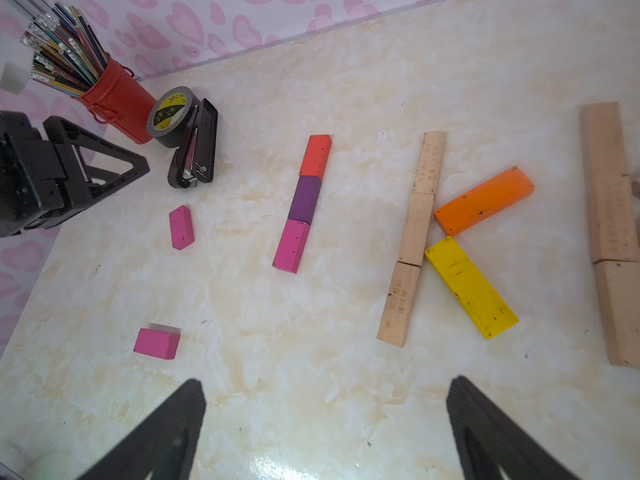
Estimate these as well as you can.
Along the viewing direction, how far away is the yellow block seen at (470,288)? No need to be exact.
~249 mm.
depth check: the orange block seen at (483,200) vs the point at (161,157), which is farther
The point at (161,157).
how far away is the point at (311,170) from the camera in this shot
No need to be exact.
~360 mm.
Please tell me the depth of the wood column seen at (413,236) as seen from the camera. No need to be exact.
~283 mm.
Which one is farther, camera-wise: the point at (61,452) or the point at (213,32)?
The point at (213,32).
